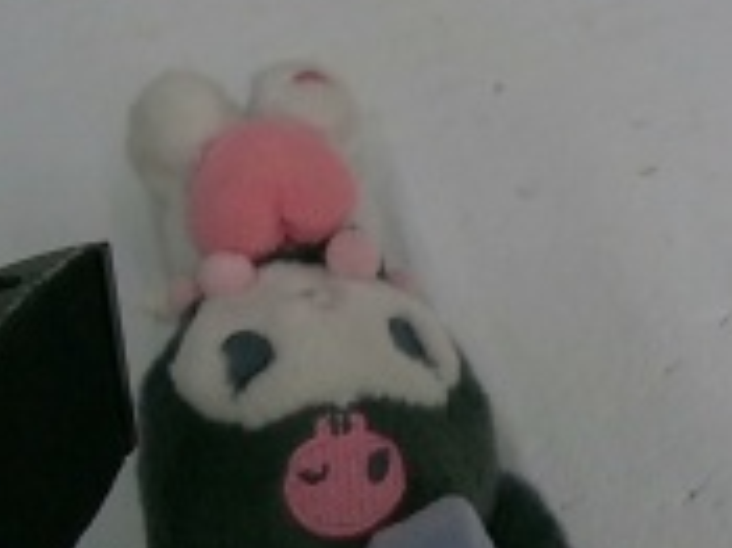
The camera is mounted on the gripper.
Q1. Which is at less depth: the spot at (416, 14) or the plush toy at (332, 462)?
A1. plush toy at (332, 462)

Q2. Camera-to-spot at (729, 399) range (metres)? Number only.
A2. 0.197

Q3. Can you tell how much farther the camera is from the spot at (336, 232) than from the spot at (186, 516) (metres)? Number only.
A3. 0.022

